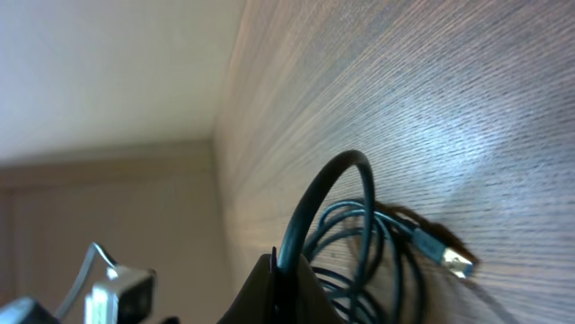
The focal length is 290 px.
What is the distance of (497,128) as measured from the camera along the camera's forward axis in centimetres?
12.7

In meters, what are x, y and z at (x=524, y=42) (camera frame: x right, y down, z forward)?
(0.094, -0.047, 0.114)

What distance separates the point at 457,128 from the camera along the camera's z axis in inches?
5.68

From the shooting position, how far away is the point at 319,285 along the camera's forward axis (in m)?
0.070

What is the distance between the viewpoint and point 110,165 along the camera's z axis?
0.949 meters

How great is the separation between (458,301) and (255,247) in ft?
1.504

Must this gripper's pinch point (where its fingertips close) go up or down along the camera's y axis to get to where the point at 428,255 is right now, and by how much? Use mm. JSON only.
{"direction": "down", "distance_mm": 20}

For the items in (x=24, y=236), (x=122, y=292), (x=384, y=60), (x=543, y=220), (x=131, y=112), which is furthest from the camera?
(x=24, y=236)

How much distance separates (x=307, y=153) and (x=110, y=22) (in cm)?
38.4

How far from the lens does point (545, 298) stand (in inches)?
4.62

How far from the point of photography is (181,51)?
1.820ft

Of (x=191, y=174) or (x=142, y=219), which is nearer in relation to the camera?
(x=142, y=219)

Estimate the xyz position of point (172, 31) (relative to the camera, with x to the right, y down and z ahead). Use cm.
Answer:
(-19.2, -22.3, 49.9)

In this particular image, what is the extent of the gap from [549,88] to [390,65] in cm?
8.8

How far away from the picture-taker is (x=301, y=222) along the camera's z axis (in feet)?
0.277

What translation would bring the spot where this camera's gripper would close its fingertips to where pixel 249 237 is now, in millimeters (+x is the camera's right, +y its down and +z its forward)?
(-75, 126, 527)

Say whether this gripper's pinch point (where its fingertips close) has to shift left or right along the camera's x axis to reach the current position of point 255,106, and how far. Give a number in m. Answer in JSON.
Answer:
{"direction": "left", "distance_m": 0.046}

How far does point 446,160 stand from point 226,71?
0.574 meters

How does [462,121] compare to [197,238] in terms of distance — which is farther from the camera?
[197,238]

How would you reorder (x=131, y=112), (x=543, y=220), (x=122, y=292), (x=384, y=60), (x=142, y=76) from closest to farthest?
(x=543, y=220), (x=384, y=60), (x=122, y=292), (x=142, y=76), (x=131, y=112)

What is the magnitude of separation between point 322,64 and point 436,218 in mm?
160

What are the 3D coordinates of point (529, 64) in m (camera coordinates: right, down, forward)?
(0.096, -0.038, 0.113)

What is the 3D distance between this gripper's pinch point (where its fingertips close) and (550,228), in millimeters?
106

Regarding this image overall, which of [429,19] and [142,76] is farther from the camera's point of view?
[142,76]

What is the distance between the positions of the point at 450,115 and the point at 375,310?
0.521 ft

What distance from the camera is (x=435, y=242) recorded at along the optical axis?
163 mm

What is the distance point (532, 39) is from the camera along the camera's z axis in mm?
111
